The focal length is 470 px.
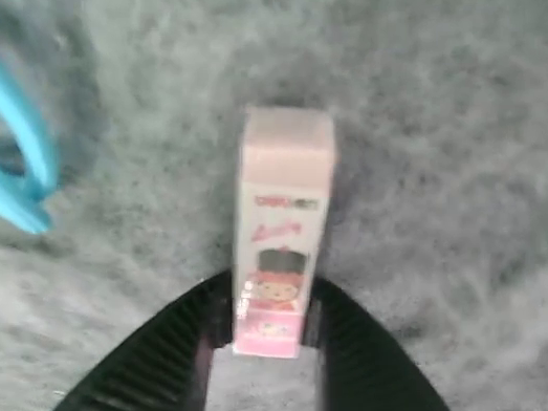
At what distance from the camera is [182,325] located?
10.4 cm

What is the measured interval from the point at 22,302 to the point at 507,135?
12.2 cm

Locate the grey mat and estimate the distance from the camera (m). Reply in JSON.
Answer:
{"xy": [463, 120], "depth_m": 0.085}

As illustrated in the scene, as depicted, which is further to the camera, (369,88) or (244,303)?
(244,303)

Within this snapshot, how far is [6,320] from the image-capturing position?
0.430ft

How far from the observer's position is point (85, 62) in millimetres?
84

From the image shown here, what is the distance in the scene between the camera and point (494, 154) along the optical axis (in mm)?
89

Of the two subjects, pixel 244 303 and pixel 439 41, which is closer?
pixel 439 41

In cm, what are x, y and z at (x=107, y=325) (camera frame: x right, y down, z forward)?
(-4.5, 3.3, 12.9)

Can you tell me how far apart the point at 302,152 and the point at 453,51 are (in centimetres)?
3.0

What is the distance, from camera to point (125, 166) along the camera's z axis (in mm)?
97

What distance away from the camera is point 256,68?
0.08 metres

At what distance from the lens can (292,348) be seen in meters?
0.12

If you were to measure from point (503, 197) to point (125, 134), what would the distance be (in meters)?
0.08

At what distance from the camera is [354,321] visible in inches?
4.18

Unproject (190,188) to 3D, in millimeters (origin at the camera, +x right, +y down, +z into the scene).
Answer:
(-18, -4, 99)
